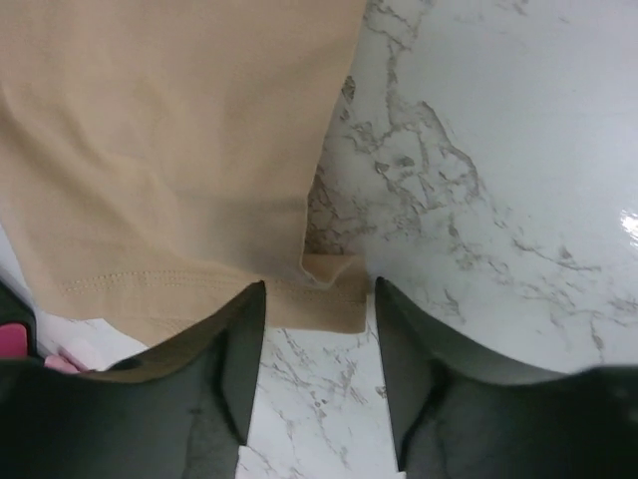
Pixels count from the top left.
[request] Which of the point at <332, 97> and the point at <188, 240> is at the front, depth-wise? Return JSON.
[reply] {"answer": "point at <332, 97>"}
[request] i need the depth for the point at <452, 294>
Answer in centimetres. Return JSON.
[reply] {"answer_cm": 13.9}
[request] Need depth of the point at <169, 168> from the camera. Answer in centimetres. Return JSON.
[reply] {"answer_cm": 13.8}
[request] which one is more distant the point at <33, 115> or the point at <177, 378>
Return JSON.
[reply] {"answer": "point at <33, 115>"}
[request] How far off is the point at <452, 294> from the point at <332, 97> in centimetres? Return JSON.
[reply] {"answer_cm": 7.9}
